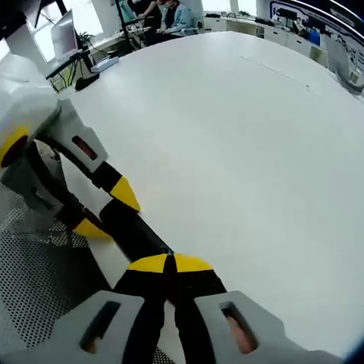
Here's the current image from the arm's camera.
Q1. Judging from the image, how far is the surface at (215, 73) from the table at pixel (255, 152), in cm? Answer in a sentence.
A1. The estimated distance from the table at pixel (255, 152) to the surface at (215, 73) is 25 cm.

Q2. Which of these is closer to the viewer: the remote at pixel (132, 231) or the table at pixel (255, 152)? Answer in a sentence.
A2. When the remote at pixel (132, 231) and the table at pixel (255, 152) are compared by distance to the camera, the closer is the remote.

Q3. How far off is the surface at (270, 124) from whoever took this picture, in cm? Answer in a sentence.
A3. The surface at (270, 124) lies at roughly 22 cm from the camera.

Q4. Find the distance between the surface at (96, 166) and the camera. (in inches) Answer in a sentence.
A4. From where the picture was taken, the surface at (96, 166) is about 5 in away.

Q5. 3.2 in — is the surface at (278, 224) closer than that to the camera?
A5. No.

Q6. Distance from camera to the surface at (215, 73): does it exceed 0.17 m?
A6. Yes.

